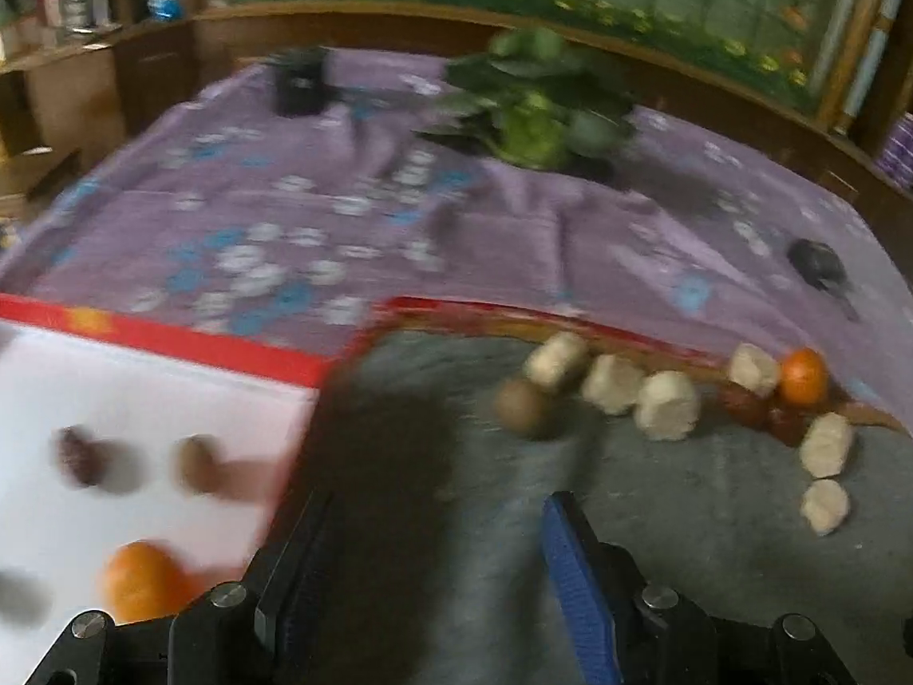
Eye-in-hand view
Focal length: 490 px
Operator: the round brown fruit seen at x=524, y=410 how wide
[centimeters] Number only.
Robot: 2.1
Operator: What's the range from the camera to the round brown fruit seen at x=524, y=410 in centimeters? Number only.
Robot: 19.9
